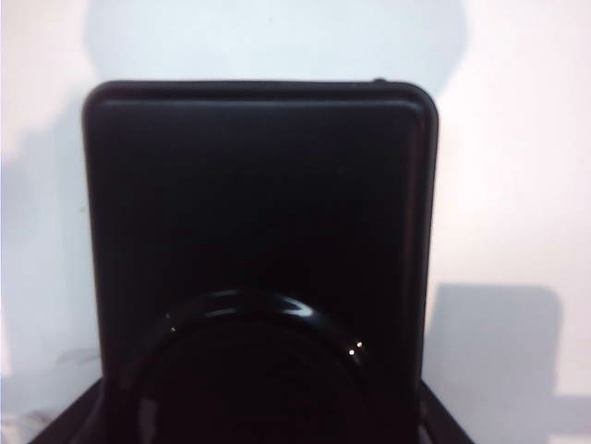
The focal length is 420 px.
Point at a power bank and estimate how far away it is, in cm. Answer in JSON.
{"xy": [259, 204], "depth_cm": 8.1}
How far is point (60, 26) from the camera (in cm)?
9.5
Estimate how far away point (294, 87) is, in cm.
8.0
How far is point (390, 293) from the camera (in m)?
0.083
